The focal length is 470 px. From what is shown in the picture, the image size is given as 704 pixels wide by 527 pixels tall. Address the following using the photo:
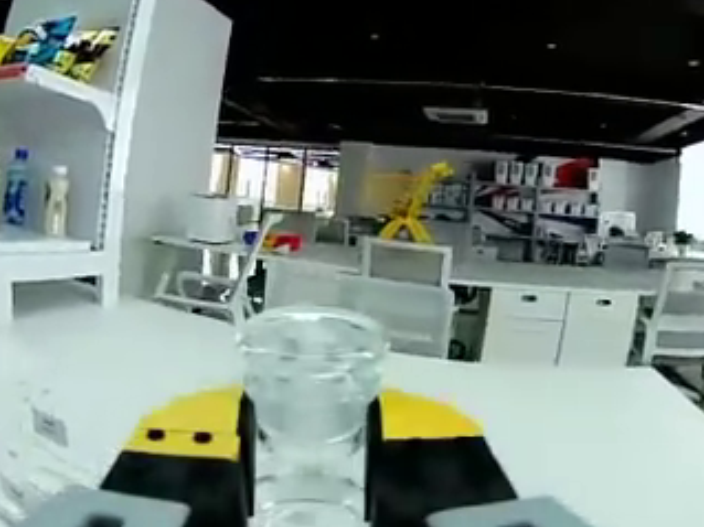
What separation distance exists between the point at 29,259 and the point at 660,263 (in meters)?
4.637

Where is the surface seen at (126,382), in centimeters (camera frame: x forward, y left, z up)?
(68.2, 35.7, -21.1)

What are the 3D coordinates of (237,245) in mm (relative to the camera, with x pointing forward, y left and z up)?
(2736, 684, 96)

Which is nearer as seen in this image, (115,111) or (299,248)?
(115,111)

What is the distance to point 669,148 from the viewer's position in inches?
204.19

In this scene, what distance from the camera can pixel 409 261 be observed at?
2.248 meters

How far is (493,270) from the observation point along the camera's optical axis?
2768 millimetres

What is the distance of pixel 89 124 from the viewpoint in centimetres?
98.3

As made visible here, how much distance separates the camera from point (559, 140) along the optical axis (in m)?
5.892

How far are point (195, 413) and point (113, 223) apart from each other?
3.645 ft

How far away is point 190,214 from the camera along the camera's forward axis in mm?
2749

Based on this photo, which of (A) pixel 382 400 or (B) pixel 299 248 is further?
(B) pixel 299 248

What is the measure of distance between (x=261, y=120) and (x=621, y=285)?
13.823 ft

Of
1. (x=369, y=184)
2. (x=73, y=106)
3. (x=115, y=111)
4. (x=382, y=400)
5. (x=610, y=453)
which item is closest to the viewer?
(x=382, y=400)

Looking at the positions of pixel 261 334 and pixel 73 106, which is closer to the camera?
pixel 261 334

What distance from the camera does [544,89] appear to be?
4.480m

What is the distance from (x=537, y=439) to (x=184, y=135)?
3.175 meters

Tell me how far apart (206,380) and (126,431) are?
0.749 feet

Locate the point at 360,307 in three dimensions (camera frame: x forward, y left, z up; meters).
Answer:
(1.136, -0.022, -0.109)

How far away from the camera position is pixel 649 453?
551 millimetres

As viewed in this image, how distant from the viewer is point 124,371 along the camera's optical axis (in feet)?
2.359

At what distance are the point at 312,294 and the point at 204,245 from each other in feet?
5.372

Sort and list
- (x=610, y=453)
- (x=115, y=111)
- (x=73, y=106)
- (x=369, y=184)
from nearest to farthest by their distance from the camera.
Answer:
(x=610, y=453)
(x=73, y=106)
(x=115, y=111)
(x=369, y=184)
